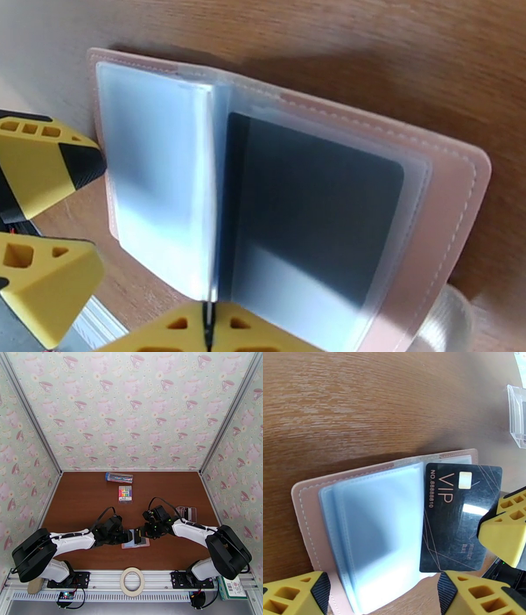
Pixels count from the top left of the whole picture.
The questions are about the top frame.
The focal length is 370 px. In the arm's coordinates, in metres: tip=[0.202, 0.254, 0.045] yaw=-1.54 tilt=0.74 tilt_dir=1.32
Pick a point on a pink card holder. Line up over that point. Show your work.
Pink card holder: pixel (454, 217)
Spot straight below the gripper: (282, 262)
Offset right in the picture ~ 0.047 m
Offset up in the picture ~ 0.031 m
Picture right, in the arm's axes = (cos(yaw), sin(yaw)) = (cos(-1.54), sin(-1.54)) = (0.031, -1.000)
Picture up, in the arm's axes = (-sin(yaw), cos(yaw)) = (1.000, 0.031)
Move = offset right * picture right + offset up * picture up = 0.047 * (0.031, -1.000) + 0.031 * (1.000, 0.031) = (0.032, -0.046) m
Goal = tip + move = (0.202, 0.254) + (0.032, -0.046) = (0.234, 0.208) m
Length of the move = sqrt(0.032**2 + (-0.046)**2) = 0.056 m
Already lined up (within 0.02 m)? 0.056 >= 0.02, so no
